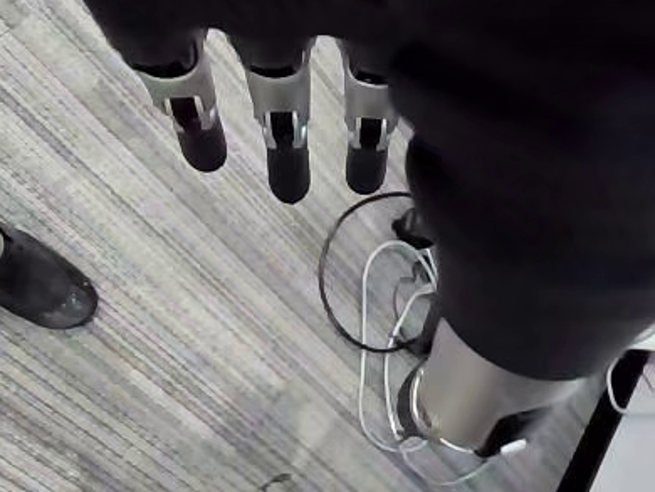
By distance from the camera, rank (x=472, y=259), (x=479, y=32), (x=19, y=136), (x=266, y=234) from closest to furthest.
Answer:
(x=479, y=32) → (x=472, y=259) → (x=19, y=136) → (x=266, y=234)

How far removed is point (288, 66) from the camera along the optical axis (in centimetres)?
11.4

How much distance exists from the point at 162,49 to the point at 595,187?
0.222ft

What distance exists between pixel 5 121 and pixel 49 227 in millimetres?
106

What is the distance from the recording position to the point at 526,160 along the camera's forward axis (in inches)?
1.92

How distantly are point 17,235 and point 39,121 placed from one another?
119 millimetres

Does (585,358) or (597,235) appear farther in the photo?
(585,358)

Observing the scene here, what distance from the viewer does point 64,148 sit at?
52.3cm

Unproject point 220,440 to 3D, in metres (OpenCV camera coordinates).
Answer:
(-0.118, 0.218, 0.565)

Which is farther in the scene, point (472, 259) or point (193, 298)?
point (193, 298)

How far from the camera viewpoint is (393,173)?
28.34 inches

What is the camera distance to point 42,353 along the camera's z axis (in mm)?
492

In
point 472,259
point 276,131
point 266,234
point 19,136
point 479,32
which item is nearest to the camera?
point 479,32

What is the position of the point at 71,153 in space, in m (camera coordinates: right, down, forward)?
(-0.256, -0.092, 0.525)

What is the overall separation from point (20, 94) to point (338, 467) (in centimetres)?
54.1

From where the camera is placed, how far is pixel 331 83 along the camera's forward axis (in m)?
0.692

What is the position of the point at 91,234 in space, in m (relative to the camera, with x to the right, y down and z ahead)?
(-0.238, -0.011, 0.525)

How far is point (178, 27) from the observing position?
0.231 feet

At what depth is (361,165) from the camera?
0.165m

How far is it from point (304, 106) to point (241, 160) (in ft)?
1.561

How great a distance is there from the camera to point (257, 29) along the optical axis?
0.205 ft

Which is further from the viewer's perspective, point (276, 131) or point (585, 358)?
point (276, 131)

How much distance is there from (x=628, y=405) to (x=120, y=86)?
2.985ft
